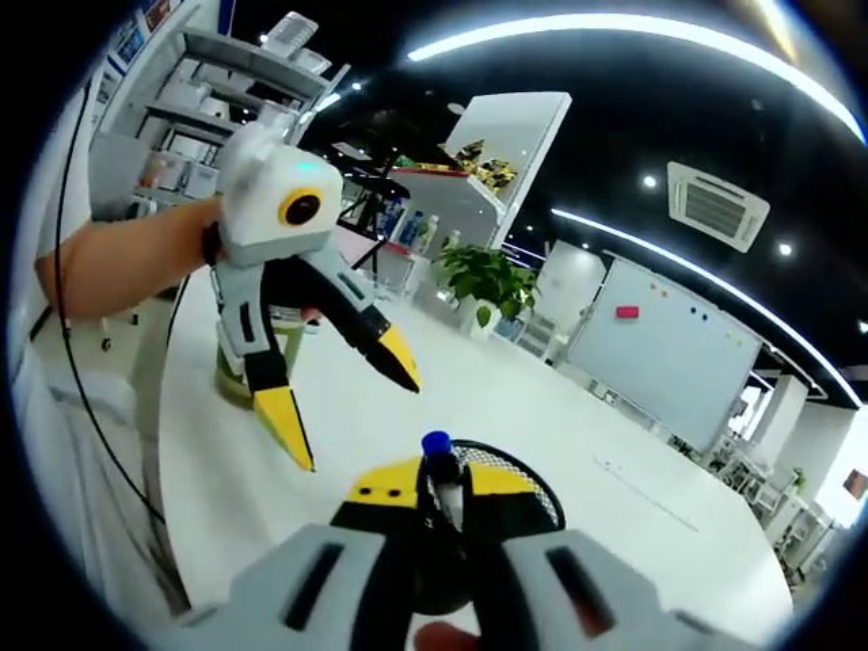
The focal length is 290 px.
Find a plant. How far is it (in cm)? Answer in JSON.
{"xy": [483, 274], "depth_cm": 90.5}
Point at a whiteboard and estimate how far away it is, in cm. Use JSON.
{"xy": [680, 360], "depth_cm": 96.6}
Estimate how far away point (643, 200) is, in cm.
272.8
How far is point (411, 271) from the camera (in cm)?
104.0
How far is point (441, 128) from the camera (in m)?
3.623
